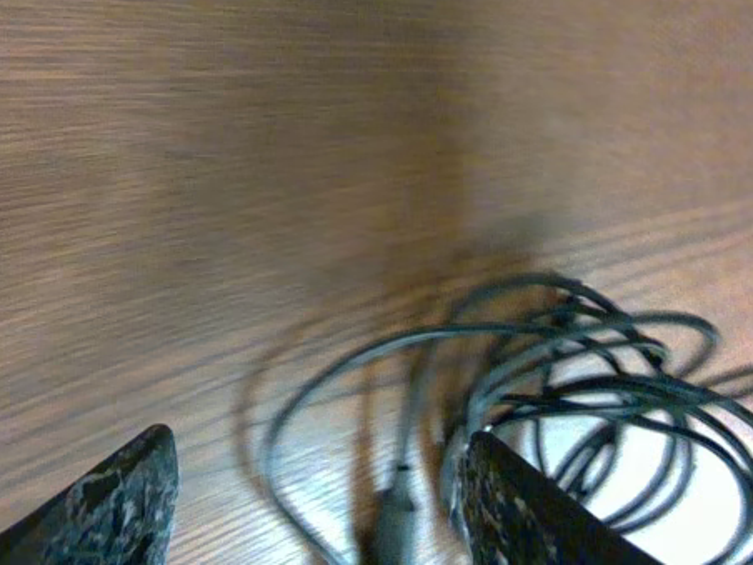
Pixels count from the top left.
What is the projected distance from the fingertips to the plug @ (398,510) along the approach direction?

roughly 5.7 cm

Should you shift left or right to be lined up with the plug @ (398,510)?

right

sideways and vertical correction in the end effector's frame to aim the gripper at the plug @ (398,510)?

2.4 cm right and 8.2 cm down

